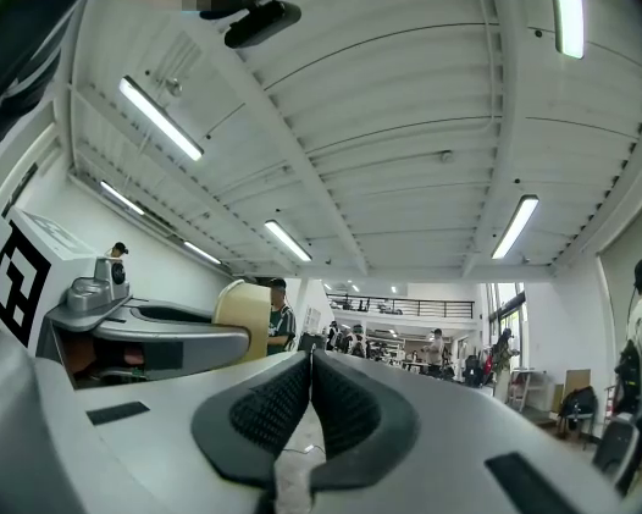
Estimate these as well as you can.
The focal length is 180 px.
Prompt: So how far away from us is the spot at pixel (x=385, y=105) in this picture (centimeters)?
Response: Estimated at 126.8 cm.

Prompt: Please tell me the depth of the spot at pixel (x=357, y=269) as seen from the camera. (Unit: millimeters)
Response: Close to 4190 mm.

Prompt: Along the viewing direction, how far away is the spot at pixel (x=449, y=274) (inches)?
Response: Roughly 131.1 in from the viewpoint.

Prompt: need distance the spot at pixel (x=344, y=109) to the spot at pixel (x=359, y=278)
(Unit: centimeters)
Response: Around 336.0 cm.

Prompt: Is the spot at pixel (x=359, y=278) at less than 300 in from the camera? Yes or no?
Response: Yes.

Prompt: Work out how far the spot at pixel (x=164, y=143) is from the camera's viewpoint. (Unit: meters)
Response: It's roughly 1.862 m from the lens.

